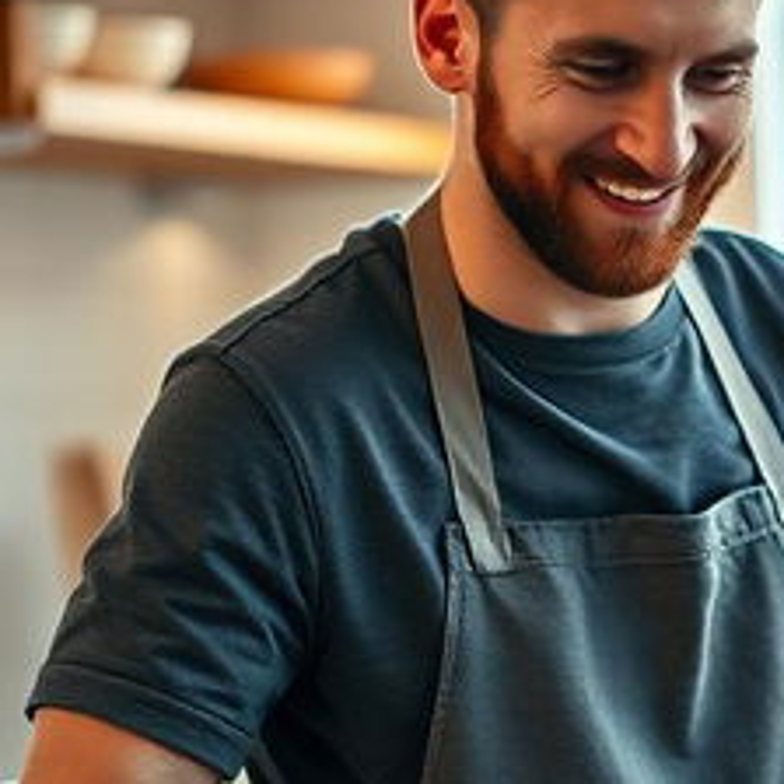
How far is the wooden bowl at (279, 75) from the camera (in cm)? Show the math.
Edges: (185, 75), (376, 75)
Actual size ≈ 22.9 cm
Apparent size = 376 - 185 = 191 px
Focal length ≈ 3420 px
Depth = focal length × actual size / apparent size = 3420 × 22.9 / 191 = 410.0 cm
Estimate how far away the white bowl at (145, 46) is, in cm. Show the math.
Edges: (86, 51), (192, 51)
Actual size ≈ 11.6 cm
Apparent size = 192 - 86 = 106 px
Depth = focal length × actual size / apparent size = 3420 × 11.6 / 106 = 374.3 cm
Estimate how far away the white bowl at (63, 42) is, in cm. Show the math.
Edges: (58, 0), (58, 76)
Actual size ≈ 7.9 cm
Apparent size = 76 - 0 = 76 px
Depth = focal length × actual size / apparent size = 3420 × 7.9 / 76 = 355.5 cm
